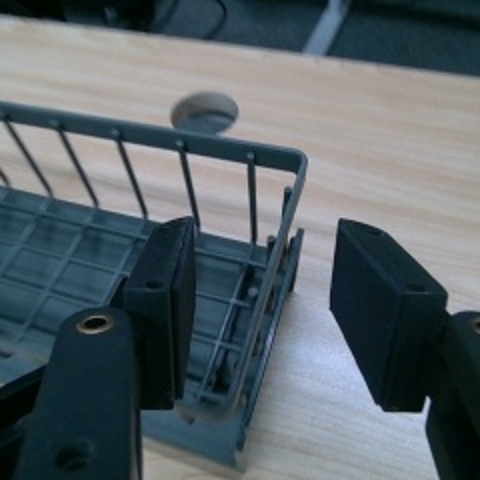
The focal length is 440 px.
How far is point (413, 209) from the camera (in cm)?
25.7
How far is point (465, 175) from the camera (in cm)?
26.8
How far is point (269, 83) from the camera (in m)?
0.331
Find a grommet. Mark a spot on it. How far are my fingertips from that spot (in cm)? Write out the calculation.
Where the fingertips would meet: pixel (263, 265), depth ~ 11.2 cm
Grommet: pixel (207, 109), depth ~ 32.9 cm
Forward = object depth - fingertip depth = 32.9 - 11.2 = 21.7 cm
Right of the fingertips ~ -2.6 cm
Down from the fingertips ~ -10.5 cm
Distance = sqrt(forward**2 + right**2 + down**2) = sqrt(21.7**2 + (-2.6)**2 + (-10.5)**2) = 24.2 cm
